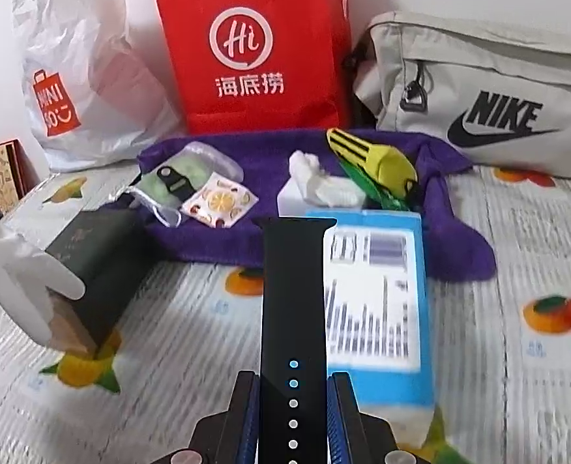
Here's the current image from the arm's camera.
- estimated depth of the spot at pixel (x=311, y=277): 14 cm.
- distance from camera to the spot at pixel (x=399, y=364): 19 cm.
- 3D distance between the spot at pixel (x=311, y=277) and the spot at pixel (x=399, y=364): 9 cm.
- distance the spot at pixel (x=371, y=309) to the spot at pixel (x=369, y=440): 14 cm.
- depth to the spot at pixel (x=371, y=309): 22 cm.
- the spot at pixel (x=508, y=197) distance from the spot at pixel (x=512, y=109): 11 cm.
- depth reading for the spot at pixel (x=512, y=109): 40 cm.
